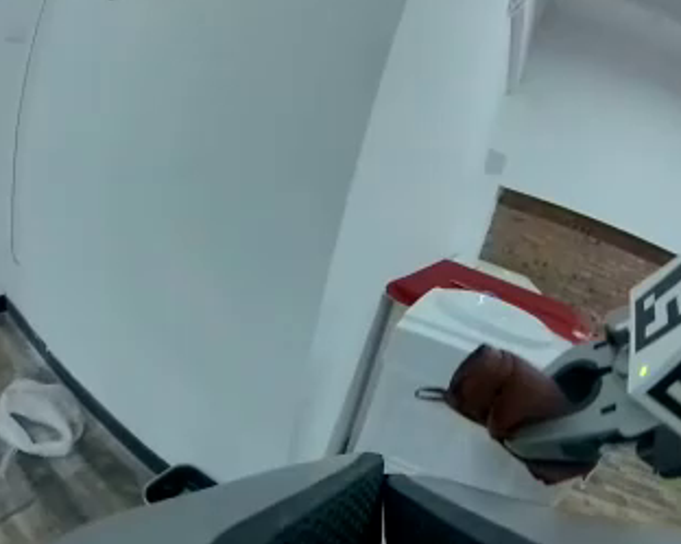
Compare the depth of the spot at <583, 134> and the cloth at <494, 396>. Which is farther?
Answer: In terms of distance to the camera, between the spot at <583, 134> and the cloth at <494, 396> the larger belongs to the spot at <583, 134>.
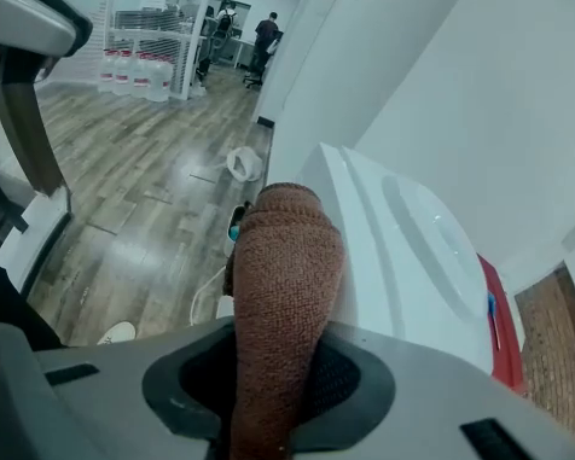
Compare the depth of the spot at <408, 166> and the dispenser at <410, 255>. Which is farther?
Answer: In terms of distance to the camera, between the spot at <408, 166> and the dispenser at <410, 255> the larger belongs to the spot at <408, 166>.
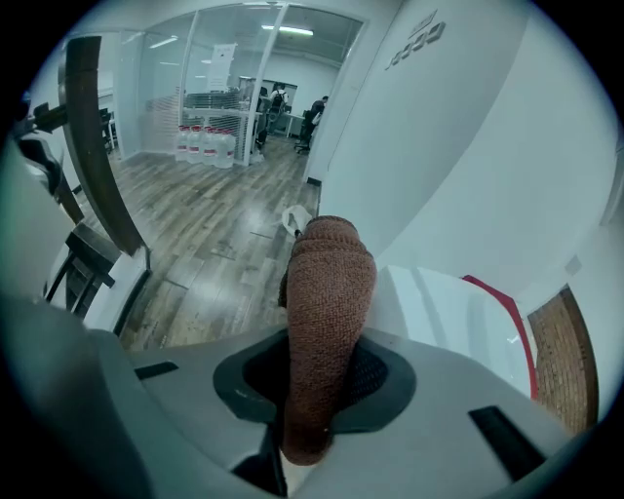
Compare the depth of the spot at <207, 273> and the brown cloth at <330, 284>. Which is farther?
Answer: In terms of distance to the camera, between the spot at <207, 273> and the brown cloth at <330, 284> the larger belongs to the spot at <207, 273>.
